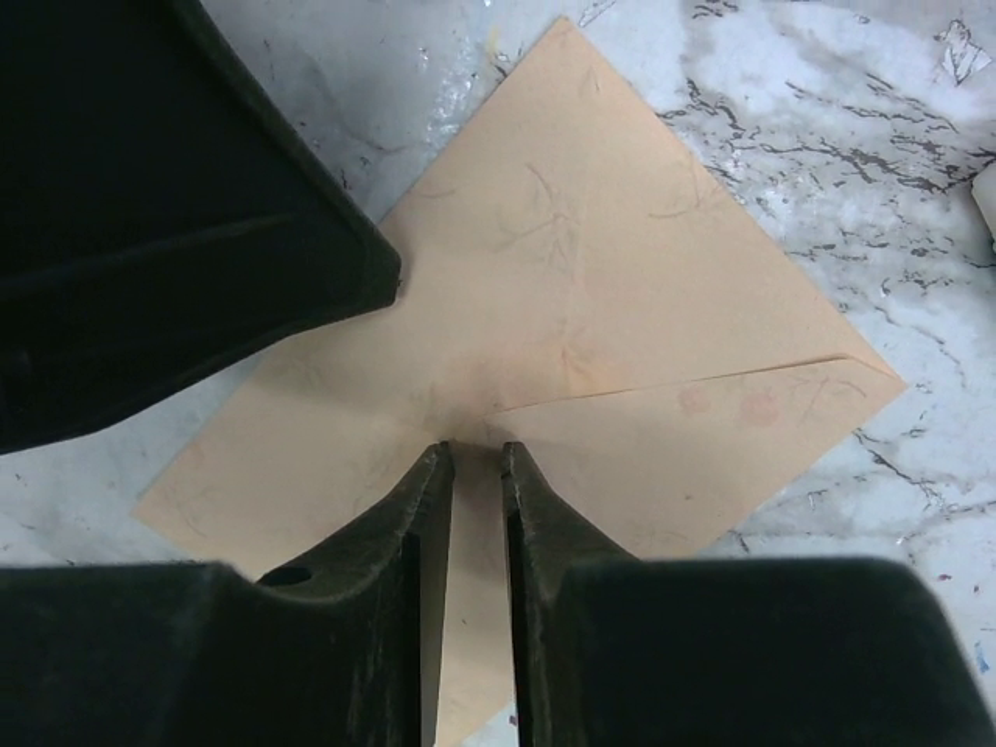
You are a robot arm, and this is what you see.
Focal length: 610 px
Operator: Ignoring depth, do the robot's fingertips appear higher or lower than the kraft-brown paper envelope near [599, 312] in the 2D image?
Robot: lower
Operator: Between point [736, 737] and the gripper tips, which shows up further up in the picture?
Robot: the gripper tips
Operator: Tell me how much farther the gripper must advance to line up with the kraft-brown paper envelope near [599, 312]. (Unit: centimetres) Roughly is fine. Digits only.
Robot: 2
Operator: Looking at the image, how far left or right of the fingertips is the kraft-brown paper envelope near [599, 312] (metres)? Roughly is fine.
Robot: 0.03 to the right
